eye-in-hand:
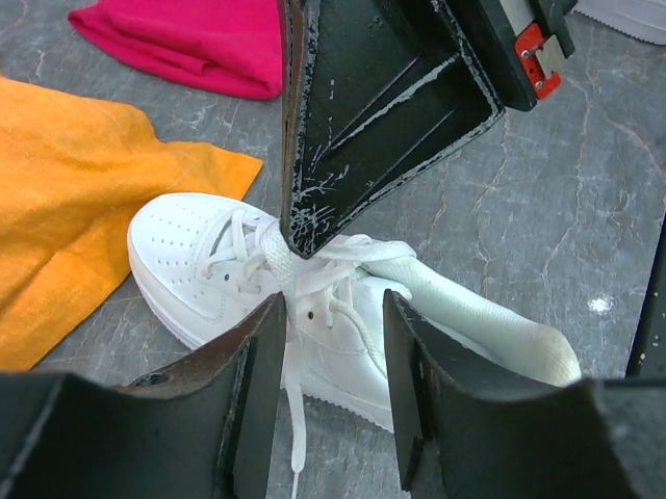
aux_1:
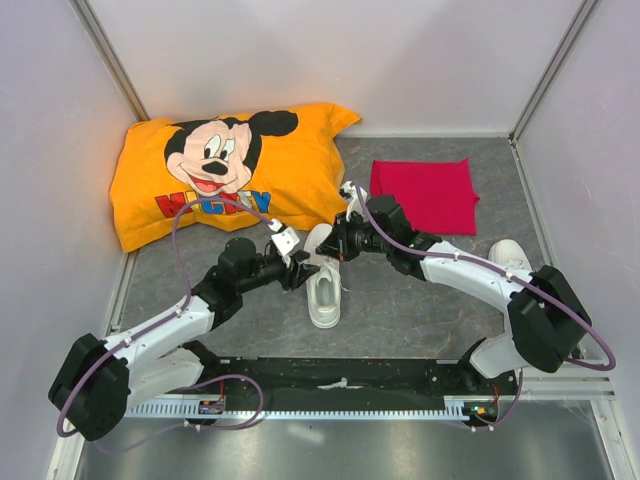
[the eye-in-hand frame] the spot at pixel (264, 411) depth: 0.107 m.
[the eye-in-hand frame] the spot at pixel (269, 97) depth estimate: 0.379 m.
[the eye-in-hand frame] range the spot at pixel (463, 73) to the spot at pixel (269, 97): 0.297 m.
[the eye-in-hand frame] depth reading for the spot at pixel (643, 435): 0.031 m.
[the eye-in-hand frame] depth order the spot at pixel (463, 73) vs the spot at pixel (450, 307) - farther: The spot at pixel (450, 307).
